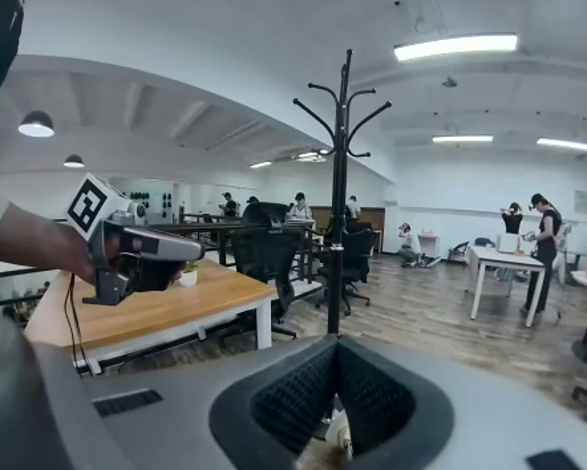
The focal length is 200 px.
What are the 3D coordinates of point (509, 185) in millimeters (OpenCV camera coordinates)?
(4930, -1265, 2981)

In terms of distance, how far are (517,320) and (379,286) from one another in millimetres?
2029

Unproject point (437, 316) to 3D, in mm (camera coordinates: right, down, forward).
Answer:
(1610, 951, 1818)

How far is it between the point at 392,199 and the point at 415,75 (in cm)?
345.0

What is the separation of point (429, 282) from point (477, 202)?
270.7cm

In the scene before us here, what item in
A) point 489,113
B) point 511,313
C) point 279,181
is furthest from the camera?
point 279,181

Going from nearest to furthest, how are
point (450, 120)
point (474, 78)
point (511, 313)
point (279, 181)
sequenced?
point (511, 313) < point (474, 78) < point (450, 120) < point (279, 181)

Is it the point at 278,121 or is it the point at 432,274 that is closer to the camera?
the point at 278,121

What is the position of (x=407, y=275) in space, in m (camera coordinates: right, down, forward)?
(2.170, 0.792, 3.436)

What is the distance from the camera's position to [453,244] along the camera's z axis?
13.480 ft

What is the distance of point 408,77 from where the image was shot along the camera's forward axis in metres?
2.28

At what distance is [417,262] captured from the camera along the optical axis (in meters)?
4.02

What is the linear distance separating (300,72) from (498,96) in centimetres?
333.7

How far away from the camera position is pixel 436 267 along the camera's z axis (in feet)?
12.88

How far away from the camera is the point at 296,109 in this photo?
2.29 metres

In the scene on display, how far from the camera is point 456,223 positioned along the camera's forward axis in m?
4.04

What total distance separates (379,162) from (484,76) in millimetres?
2683

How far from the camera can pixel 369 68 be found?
8.423 feet

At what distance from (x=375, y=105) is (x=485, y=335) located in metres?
4.33

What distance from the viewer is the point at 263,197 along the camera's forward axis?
6349 mm

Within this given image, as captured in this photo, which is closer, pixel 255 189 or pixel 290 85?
pixel 290 85

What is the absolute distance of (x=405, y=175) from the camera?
4881 mm

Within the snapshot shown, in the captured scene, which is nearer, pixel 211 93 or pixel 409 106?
pixel 211 93
